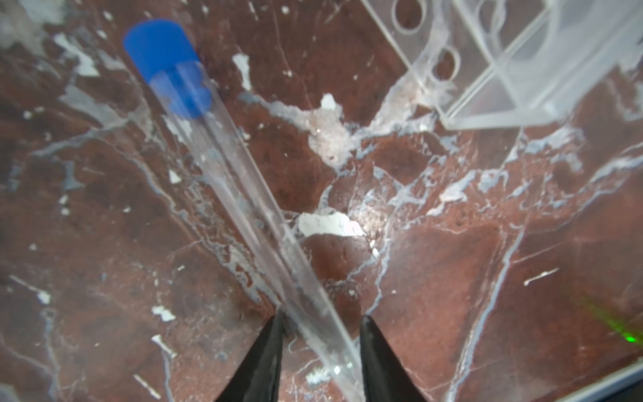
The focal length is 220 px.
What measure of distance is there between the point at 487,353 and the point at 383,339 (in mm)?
79

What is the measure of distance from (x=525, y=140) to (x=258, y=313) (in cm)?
12.7

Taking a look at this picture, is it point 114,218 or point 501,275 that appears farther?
point 501,275

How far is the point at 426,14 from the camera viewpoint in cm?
7.4

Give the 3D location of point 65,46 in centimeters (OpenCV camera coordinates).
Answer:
(-7.5, -4.2, 6.6)

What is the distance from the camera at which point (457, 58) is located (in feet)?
0.256

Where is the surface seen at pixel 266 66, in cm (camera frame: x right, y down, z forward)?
(-1.8, -4.1, 7.3)

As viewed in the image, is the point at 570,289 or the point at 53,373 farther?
the point at 570,289

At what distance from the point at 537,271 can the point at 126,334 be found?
182 millimetres

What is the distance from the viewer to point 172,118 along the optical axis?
74mm

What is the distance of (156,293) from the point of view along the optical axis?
8.7cm

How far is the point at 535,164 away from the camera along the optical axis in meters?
0.093

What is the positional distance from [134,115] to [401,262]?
11.0cm

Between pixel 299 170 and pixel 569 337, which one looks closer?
pixel 299 170

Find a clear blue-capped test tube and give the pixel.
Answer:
(239, 205)

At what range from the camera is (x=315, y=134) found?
80 mm

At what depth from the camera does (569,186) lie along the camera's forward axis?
97mm

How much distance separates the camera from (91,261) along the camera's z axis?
82 mm
